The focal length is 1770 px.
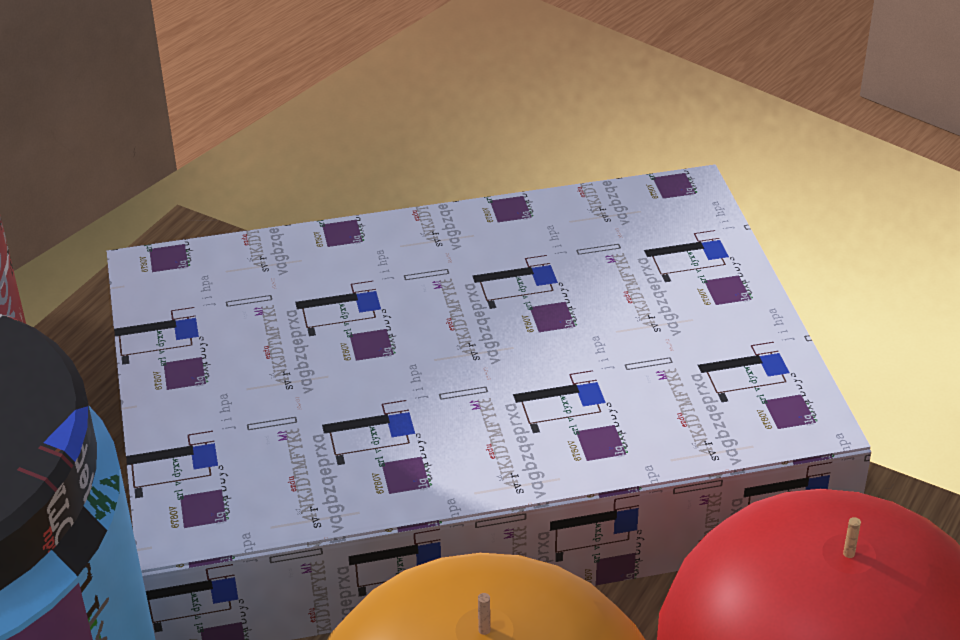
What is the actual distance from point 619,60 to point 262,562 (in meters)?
0.302

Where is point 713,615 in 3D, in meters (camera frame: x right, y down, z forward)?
(0.051, 0.065, 0.387)

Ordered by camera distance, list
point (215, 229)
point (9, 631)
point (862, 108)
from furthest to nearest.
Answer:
point (862, 108) → point (215, 229) → point (9, 631)

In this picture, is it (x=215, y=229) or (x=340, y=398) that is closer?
(x=340, y=398)

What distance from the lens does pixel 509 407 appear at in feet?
1.569

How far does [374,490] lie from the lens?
0.455m

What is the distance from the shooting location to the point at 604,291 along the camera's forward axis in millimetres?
515

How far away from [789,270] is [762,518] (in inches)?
7.50

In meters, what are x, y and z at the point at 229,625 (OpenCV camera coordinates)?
(-0.064, 0.078, 0.454)

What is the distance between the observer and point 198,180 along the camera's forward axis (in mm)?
619

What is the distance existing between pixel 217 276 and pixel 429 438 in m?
0.094

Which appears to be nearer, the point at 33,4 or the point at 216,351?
the point at 216,351

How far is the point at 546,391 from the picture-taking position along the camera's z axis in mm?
483

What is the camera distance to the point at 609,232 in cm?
53.6

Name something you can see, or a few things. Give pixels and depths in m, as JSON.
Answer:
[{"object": "book", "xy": [458, 397], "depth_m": 0.481}]

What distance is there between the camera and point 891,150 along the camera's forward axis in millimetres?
627

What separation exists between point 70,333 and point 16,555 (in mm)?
250

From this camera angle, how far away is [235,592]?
447 millimetres
